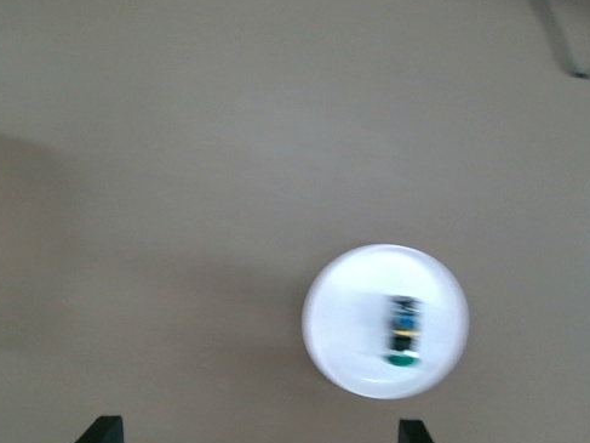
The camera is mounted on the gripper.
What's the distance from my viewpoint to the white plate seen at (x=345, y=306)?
559 mm.
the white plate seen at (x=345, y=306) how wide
It's about 197 mm across.
